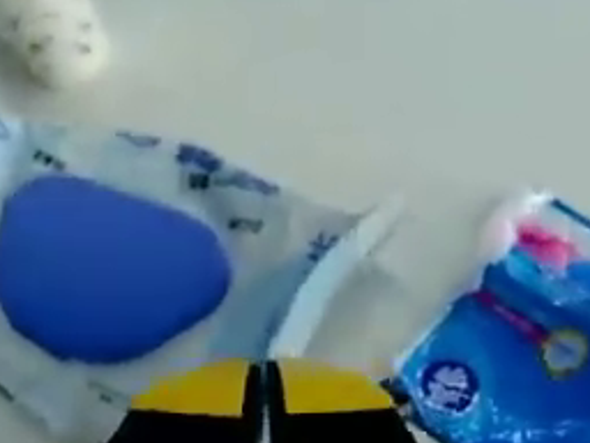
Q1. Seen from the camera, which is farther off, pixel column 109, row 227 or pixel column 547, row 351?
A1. pixel column 109, row 227

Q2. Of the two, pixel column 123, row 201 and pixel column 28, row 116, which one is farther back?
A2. pixel column 28, row 116

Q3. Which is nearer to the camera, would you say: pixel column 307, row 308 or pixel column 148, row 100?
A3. pixel column 307, row 308

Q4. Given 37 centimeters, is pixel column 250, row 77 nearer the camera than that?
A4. yes

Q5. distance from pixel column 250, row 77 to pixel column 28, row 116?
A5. 14.0 centimeters

